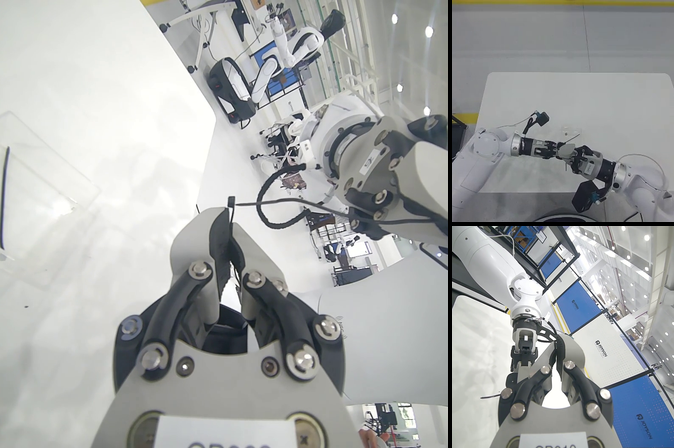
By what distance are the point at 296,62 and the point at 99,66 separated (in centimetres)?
245.8

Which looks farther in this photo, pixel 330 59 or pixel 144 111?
pixel 330 59

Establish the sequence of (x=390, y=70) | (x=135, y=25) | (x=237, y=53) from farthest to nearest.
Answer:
1. (x=390, y=70)
2. (x=237, y=53)
3. (x=135, y=25)

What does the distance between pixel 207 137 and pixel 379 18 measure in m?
6.236

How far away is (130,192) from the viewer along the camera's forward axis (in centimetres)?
28.3

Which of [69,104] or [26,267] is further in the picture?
[69,104]

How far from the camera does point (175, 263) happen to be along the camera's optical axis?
97mm

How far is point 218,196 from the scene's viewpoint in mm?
1961

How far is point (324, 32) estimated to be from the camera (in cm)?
195.9

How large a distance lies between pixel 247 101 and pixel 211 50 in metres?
1.126

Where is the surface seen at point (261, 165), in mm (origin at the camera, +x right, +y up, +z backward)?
(620, 956, -3282)

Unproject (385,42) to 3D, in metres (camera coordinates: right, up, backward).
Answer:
(3.650, 4.143, -4.052)

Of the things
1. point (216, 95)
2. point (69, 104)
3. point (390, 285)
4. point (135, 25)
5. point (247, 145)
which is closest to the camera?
point (69, 104)

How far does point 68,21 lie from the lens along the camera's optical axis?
0.853 ft

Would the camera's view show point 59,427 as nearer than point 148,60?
Yes

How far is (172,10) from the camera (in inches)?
82.64

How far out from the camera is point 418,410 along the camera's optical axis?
3.224 m

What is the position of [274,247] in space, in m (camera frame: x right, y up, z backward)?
(0.713, -0.330, -2.878)

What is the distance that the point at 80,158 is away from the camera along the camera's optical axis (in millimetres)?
235

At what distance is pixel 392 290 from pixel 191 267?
15.12 inches

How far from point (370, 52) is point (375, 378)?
680.8 centimetres

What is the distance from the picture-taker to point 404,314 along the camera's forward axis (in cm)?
28.8

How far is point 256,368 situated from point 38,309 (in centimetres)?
19.9
